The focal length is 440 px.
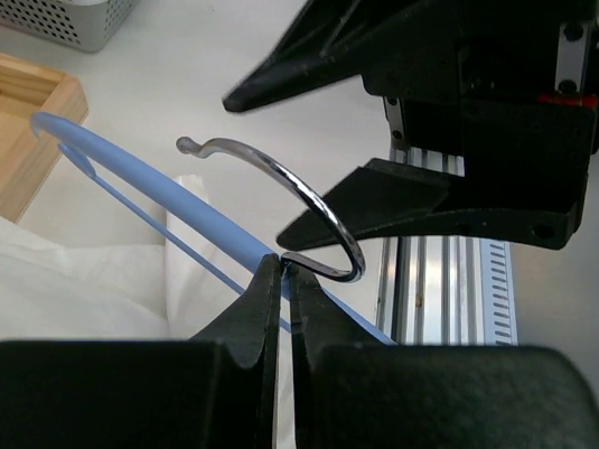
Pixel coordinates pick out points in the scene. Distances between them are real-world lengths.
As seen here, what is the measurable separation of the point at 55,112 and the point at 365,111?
0.381 m

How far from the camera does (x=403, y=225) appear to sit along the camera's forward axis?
19.3 centimetres

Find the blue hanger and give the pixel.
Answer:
[160,192]

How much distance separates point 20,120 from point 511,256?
0.588 metres

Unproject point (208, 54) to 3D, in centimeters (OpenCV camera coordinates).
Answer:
(-12.5, -23.5, 59.2)

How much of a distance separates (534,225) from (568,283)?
42.1 cm

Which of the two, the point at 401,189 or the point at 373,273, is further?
the point at 373,273

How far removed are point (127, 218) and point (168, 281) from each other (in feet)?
0.340

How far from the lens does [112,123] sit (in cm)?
50.0

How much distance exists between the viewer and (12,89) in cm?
47.2

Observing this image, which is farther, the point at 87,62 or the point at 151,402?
the point at 87,62

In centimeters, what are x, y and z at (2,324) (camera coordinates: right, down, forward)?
(-23.3, 7.8, 33.9)

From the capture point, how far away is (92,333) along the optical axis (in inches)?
14.40

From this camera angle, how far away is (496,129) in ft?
0.592

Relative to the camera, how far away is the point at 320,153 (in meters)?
0.545

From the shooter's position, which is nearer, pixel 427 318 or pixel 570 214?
pixel 570 214

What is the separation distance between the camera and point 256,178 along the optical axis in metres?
0.505

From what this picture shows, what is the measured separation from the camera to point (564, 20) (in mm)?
131
